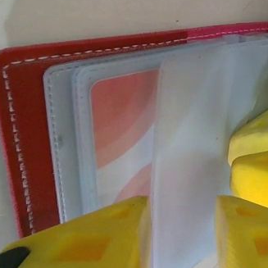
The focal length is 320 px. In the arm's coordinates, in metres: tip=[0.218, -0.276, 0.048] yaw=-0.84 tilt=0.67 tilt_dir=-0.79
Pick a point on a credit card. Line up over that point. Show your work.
Credit card: at (116, 129)
Where the gripper would land: (141, 174)
Gap right in the image ≈ -0.007 m
Gap up in the image ≈ 0.020 m
Image right, in the arm's axes = (cos(yaw), sin(yaw)) = (cos(-0.84), sin(-0.84)) = (0.667, -0.745)
Image up, in the arm's axes = (-sin(yaw), cos(yaw)) = (0.745, 0.667)
Move = gap right × image right + gap up × image up = -0.007 × (0.667, -0.745) + 0.020 × (0.745, 0.667) = (0.010, 0.019) m
New position = tip + move = (0.218, -0.276) + (0.010, 0.019) = (0.228, -0.257) m
Length of the move = √(0.010² + 0.019²) = 0.021 m
Lined up to begin with (within 0.02 m)? 0.021 ≥ 0.02, so no
